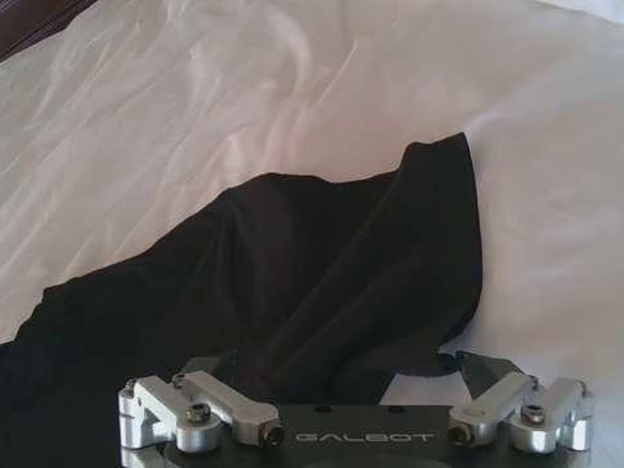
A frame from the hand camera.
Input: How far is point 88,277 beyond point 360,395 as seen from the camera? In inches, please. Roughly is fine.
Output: 7 in more distance.
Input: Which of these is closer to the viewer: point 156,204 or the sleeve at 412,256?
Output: It looks like the sleeve at 412,256 is nearer.
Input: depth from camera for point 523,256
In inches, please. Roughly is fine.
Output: The depth is 10 in.
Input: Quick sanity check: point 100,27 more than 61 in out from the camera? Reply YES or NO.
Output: NO.
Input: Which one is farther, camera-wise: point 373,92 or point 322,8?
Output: Farther: point 322,8
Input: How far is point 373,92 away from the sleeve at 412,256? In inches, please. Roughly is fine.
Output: Roughly 6 in.
